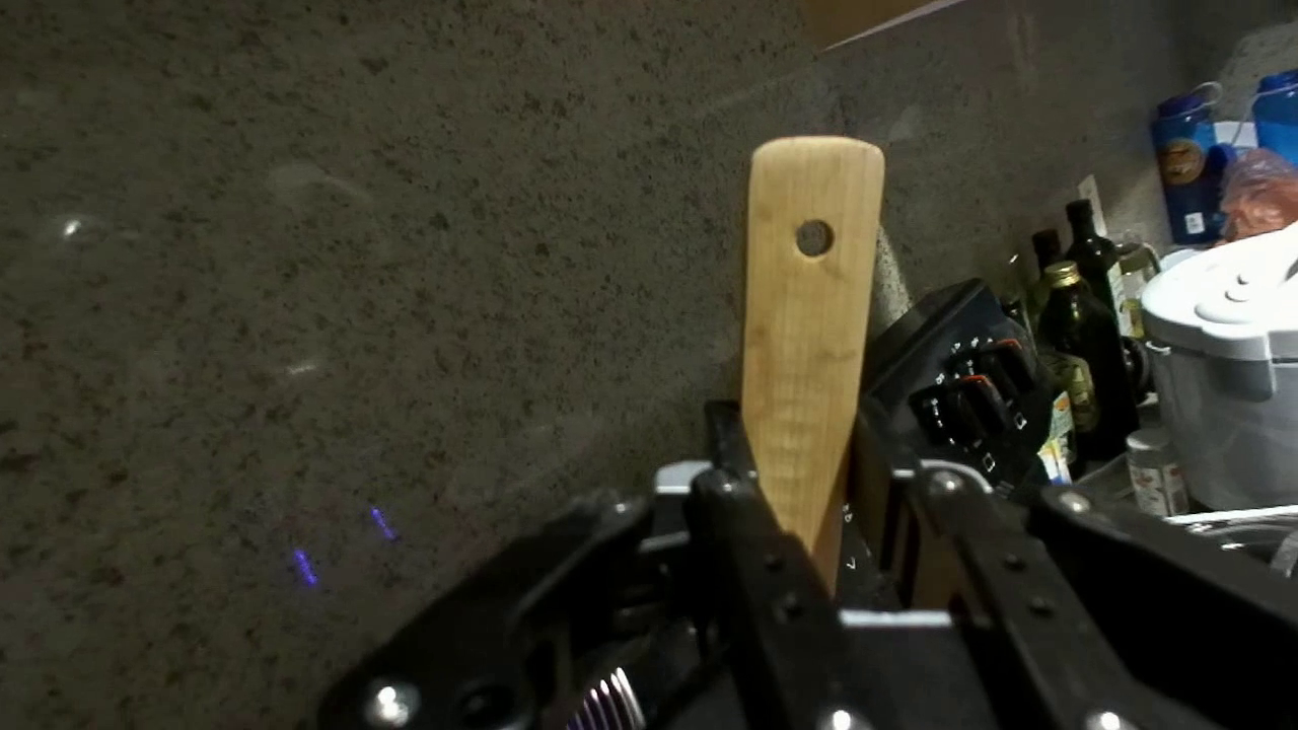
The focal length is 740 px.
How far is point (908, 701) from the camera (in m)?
0.083
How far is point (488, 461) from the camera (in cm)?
46.0
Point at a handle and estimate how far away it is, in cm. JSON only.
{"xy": [806, 335], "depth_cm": 15.0}
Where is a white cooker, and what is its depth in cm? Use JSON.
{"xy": [1231, 406], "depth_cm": 66.0}
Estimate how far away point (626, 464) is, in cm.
53.2
